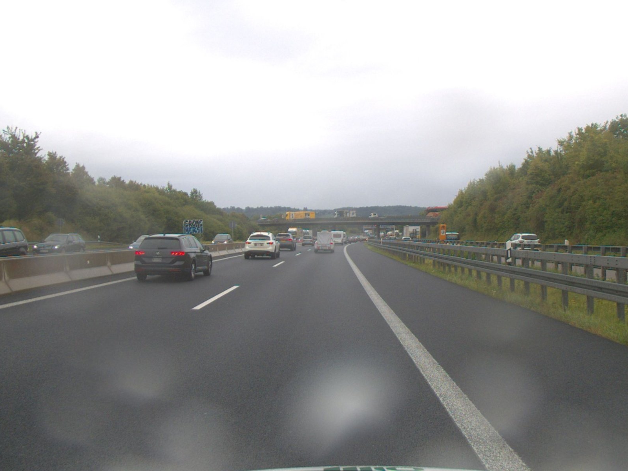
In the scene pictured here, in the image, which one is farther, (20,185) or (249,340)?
(20,185)

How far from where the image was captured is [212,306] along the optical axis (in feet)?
44.8

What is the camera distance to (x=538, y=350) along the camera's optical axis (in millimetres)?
8638

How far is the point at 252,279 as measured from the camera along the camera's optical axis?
22.0 metres

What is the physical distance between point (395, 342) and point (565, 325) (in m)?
3.64

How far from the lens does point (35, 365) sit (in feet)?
24.6

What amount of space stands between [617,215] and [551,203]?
13770 mm

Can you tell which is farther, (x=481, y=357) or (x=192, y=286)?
(x=192, y=286)

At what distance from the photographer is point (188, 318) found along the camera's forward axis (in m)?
11.7

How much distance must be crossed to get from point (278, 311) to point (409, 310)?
2.69 m

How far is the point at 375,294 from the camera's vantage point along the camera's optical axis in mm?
16598

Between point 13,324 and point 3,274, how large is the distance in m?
4.87

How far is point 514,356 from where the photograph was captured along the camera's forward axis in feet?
26.3

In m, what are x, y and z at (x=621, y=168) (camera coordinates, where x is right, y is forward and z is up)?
(25.81, 52.19, 5.39)

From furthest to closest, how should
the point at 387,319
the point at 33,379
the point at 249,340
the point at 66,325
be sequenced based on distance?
the point at 387,319
the point at 66,325
the point at 249,340
the point at 33,379

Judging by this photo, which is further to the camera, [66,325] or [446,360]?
[66,325]

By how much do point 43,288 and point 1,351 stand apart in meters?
8.97

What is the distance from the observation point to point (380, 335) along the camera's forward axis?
31.8ft

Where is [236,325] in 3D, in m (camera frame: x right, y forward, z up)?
(-1.31, 10.80, -1.46)

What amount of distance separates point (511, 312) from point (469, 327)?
2.56 metres

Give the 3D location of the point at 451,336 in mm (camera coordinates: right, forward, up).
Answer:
(2104, 9620, -1476)

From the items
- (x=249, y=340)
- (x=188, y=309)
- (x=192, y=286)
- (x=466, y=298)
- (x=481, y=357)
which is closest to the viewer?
(x=481, y=357)

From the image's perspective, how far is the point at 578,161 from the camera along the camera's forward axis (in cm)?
6060
